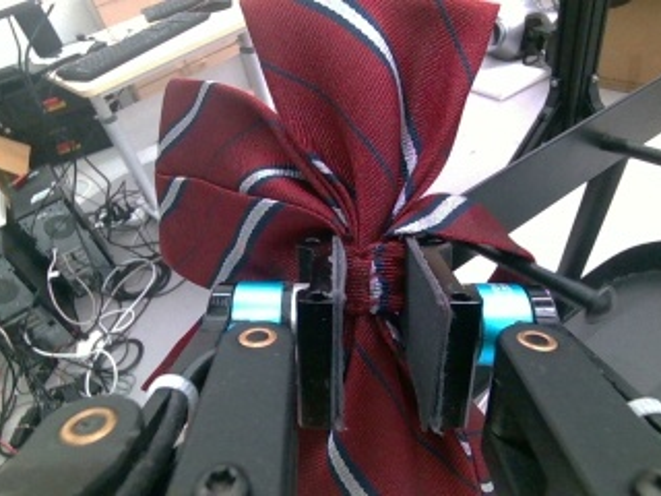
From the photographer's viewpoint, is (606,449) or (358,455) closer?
(606,449)

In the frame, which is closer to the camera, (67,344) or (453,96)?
(453,96)

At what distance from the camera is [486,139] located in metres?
1.728

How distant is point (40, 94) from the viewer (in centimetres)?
208.9

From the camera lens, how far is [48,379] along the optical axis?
1183 millimetres

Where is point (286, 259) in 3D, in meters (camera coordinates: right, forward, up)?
(-0.009, 0.094, -0.002)

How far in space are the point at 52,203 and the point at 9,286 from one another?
281mm

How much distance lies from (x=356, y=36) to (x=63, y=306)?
4.774 feet

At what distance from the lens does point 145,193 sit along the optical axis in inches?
62.14

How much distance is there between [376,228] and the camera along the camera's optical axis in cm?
8.9

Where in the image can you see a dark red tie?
(343, 156)

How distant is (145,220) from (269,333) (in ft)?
5.750

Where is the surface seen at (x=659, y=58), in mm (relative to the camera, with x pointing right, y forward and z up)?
(1207, 1640, 693)

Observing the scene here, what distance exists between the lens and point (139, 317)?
4.350 feet

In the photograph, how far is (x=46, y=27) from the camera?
1238 mm

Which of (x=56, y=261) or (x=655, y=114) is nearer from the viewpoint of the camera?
(x=655, y=114)

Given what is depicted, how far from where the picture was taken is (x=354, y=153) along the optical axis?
0.273 ft
